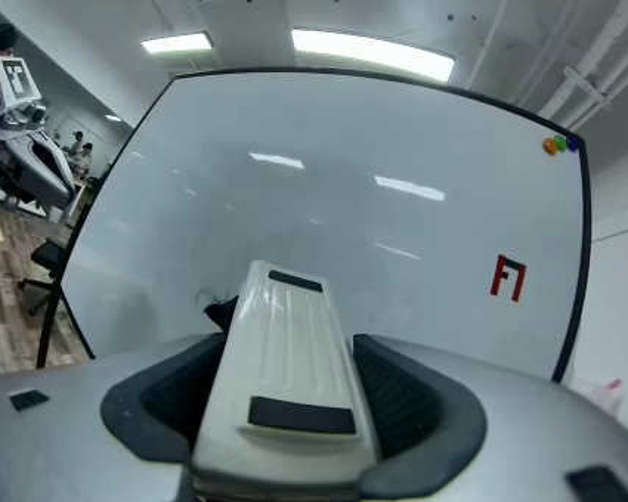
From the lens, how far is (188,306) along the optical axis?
366mm

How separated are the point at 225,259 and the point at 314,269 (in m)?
0.16

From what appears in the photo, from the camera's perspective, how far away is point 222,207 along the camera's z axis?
0.40 m

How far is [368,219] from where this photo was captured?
335 mm

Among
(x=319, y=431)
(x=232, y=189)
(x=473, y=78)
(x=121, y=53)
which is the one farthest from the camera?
(x=121, y=53)

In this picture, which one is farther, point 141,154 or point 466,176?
point 141,154

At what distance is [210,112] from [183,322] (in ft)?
1.69

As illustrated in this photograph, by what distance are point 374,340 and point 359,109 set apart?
430mm

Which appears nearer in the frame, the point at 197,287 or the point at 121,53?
the point at 197,287

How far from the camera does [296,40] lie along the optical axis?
1.35 m

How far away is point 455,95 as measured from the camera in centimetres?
34.6

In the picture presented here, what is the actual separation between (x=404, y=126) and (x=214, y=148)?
39.9 centimetres

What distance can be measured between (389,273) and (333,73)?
1.480 ft

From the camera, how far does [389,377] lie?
0.07m

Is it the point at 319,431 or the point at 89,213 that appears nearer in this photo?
the point at 319,431

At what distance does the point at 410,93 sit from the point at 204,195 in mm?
465

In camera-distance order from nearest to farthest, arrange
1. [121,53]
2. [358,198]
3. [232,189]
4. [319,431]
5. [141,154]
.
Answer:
[319,431] → [358,198] → [232,189] → [141,154] → [121,53]

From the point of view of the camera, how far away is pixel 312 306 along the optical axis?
10.5 centimetres

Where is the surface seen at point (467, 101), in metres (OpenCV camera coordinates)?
(0.306, -0.278, 0.338)

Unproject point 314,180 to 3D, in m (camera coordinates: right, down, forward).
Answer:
(0.001, -0.119, 0.370)

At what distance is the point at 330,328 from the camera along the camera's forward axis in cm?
9.8

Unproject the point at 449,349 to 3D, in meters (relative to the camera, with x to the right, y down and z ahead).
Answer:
(0.182, 0.133, 0.272)

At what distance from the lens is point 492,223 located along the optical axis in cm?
29.2
